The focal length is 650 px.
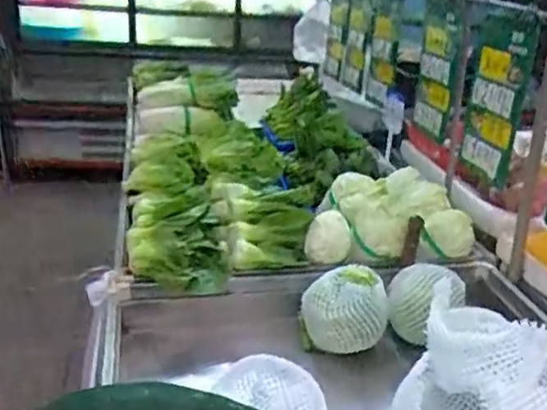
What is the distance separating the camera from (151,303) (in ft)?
3.964

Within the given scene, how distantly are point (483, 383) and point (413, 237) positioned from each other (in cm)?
51.8

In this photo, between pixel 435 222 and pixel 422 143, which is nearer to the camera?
pixel 435 222

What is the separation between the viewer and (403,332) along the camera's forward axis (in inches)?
46.34

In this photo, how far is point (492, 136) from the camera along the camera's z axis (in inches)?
58.68

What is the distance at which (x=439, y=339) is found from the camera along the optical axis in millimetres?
963

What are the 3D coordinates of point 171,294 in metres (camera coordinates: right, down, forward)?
(-0.187, 0.164, 1.206)

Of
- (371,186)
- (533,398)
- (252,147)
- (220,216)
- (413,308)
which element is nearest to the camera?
(533,398)

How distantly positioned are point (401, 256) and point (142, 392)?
0.846 m

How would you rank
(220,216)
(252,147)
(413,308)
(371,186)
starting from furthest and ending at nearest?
(252,147), (371,186), (220,216), (413,308)

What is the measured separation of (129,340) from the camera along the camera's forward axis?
125.0 cm

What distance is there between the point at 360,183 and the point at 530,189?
1.434ft

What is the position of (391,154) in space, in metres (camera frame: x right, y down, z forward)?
(0.397, -0.170, 2.158)

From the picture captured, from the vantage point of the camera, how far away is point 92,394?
68.6cm

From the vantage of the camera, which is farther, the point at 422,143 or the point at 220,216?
the point at 422,143

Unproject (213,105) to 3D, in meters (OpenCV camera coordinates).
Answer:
(-0.225, -0.376, 2.471)

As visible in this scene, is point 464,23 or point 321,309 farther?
point 464,23

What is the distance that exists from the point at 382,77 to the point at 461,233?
113.0 cm

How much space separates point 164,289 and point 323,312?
0.295 metres

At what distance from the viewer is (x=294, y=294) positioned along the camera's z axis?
1.254m

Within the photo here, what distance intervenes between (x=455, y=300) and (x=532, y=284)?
24.6 centimetres

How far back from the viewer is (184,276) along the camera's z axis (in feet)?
3.990

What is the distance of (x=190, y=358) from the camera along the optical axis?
1252 millimetres
